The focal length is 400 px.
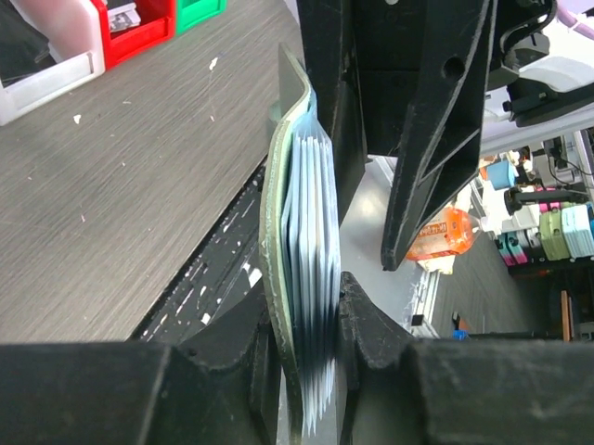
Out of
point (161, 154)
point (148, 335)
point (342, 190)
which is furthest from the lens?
point (161, 154)

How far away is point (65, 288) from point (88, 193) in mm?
99

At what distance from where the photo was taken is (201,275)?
0.500 m

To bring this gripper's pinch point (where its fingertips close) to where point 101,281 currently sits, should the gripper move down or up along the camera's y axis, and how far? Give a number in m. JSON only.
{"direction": "down", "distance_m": 0.041}

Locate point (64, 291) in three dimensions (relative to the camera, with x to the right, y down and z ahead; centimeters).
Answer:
(-21.8, 6.5, 38.1)

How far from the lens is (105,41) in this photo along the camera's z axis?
405 millimetres

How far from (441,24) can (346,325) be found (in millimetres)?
115

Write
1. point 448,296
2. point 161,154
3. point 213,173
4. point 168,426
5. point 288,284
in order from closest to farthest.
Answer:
1. point 168,426
2. point 288,284
3. point 161,154
4. point 213,173
5. point 448,296

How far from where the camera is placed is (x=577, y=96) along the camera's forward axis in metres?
0.431

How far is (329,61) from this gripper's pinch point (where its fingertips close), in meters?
0.086

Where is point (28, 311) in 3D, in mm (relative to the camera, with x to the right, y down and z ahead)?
(-235, 79, 356)

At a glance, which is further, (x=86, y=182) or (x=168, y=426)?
(x=86, y=182)

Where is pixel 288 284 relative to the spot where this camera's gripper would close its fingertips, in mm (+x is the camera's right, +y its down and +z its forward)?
(-5, -5, -57)

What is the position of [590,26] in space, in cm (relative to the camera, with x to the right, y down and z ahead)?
(27.5, -18.4, 36.2)

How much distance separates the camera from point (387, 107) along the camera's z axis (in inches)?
7.59

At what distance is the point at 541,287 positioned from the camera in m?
5.261

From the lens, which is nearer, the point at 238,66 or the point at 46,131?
the point at 46,131

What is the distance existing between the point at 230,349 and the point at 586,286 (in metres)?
5.936

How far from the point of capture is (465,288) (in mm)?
3834

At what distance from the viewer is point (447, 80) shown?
0.478ft

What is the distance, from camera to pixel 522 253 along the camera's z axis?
15.587 feet

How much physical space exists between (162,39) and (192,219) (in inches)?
8.74

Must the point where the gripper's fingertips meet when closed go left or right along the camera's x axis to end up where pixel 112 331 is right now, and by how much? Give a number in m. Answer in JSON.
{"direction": "left", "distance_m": 0.188}

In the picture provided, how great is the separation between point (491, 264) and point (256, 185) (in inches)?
186.77

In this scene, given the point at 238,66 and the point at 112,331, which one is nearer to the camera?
the point at 112,331

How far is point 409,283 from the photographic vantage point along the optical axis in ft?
3.047

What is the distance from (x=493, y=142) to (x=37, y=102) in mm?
802
